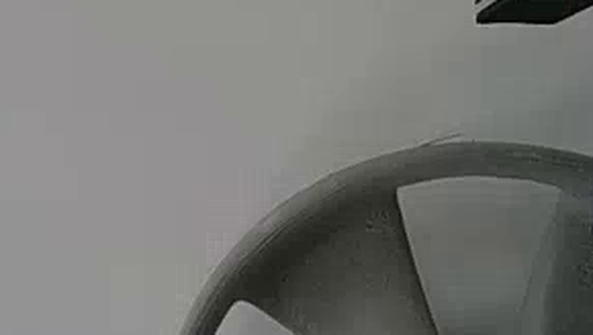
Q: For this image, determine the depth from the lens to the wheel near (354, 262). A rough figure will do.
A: 0.15 meters
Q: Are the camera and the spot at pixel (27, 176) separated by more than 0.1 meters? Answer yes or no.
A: yes
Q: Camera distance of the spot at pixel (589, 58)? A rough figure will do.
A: 0.30 meters
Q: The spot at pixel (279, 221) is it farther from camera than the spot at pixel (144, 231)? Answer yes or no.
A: no
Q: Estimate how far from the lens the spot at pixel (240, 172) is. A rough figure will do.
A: 0.28 meters
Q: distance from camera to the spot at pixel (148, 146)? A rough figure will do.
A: 0.28 meters
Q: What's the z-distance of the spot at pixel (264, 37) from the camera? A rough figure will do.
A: 0.29 meters
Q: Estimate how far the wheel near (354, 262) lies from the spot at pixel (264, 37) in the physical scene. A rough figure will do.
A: 0.18 meters
